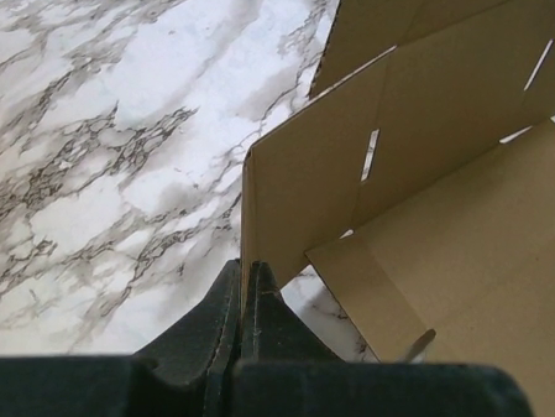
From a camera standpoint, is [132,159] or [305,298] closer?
[305,298]

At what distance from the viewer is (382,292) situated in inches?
8.93

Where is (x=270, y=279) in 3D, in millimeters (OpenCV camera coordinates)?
(-2, 19, 128)

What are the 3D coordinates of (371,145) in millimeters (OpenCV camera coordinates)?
(37, -25, 190)

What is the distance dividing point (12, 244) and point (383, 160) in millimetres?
223

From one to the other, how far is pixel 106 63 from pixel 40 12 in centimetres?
9.4

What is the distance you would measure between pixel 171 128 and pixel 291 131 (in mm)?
191

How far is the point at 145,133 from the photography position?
1.042ft

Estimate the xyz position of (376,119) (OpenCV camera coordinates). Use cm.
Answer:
(3.4, -3.1, 16.9)

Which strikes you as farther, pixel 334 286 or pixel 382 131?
pixel 334 286

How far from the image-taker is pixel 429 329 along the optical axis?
222 mm

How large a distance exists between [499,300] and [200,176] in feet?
0.585

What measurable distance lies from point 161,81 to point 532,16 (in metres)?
0.241

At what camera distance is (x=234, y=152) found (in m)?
0.304

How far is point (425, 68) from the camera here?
0.161 m

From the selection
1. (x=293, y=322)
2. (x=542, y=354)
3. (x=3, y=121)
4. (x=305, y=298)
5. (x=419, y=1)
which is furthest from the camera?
(x=3, y=121)

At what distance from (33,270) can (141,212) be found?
0.227 ft

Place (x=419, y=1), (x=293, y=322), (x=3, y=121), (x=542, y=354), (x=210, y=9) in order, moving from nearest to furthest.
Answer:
1. (x=293, y=322)
2. (x=419, y=1)
3. (x=542, y=354)
4. (x=3, y=121)
5. (x=210, y=9)

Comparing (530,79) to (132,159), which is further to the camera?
(132,159)

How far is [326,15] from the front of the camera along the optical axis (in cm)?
35.7

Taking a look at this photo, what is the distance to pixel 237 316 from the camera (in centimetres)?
10.0

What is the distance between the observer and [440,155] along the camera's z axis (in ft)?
0.747

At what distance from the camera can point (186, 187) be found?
0.294 metres
